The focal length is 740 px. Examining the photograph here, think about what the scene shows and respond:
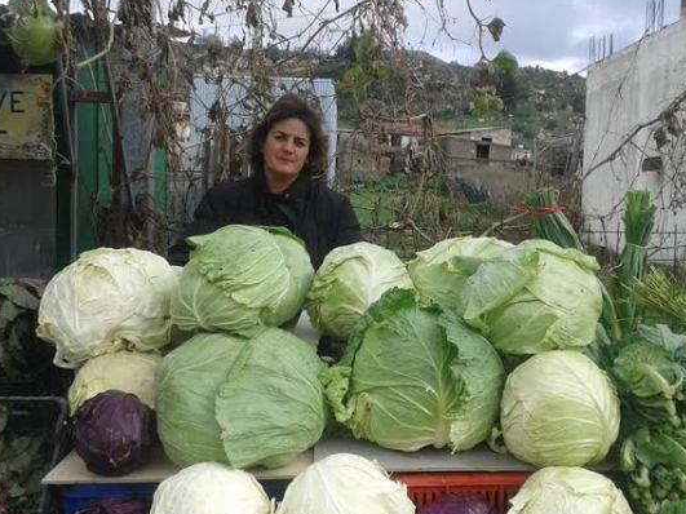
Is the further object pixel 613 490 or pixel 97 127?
pixel 97 127

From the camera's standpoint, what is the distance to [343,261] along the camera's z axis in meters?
2.76

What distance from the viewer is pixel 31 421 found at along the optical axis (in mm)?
2818

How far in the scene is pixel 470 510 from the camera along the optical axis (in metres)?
2.14

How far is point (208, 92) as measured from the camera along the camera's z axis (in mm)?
7803

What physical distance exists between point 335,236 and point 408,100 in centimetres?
195

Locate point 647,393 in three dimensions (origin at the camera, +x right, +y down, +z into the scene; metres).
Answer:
(0.94, 0.42, 2.25)

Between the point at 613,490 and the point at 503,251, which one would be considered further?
the point at 503,251

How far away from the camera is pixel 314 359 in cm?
249

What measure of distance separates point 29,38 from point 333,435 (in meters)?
2.88

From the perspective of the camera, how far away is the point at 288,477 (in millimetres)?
2288

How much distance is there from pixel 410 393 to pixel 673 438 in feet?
2.67

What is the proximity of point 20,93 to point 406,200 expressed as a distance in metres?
3.13

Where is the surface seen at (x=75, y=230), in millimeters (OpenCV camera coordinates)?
(-2128, -211, 5964)

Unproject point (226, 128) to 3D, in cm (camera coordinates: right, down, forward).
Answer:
(-97, -108, 620)

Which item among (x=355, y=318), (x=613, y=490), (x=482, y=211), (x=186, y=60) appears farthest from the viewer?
(x=482, y=211)

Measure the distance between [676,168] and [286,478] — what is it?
5.38 metres

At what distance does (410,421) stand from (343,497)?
0.40 m

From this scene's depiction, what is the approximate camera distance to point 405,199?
650cm

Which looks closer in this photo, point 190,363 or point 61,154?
point 190,363

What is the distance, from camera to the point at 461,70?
22.0ft

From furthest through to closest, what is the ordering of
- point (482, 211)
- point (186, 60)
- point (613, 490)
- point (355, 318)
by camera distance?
1. point (482, 211)
2. point (186, 60)
3. point (355, 318)
4. point (613, 490)

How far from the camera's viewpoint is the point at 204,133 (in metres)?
6.25
